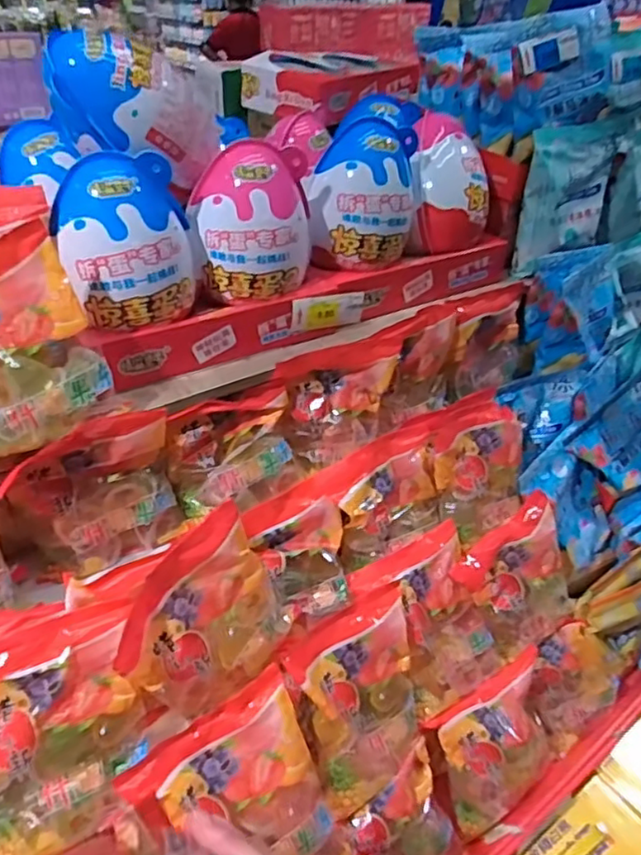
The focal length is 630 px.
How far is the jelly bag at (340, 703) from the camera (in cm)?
66.5
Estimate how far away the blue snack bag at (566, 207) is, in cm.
94.2
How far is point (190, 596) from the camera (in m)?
0.567
